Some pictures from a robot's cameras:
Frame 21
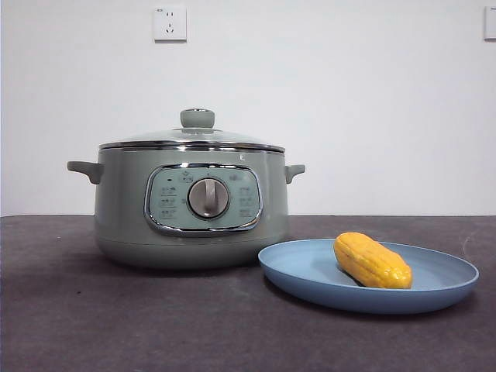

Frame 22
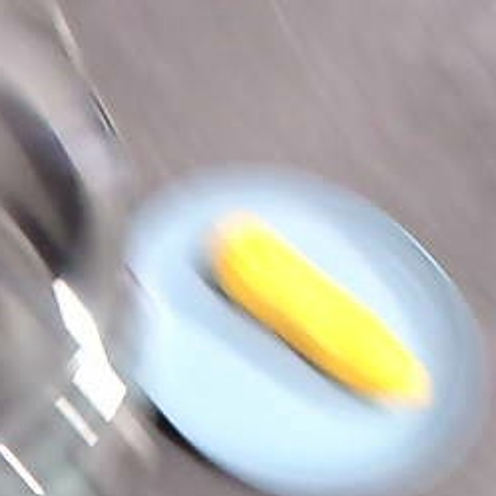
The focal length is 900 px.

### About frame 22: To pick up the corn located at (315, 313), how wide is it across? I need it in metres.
0.045 meters

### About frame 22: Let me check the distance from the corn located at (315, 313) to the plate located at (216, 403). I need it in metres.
0.073 meters

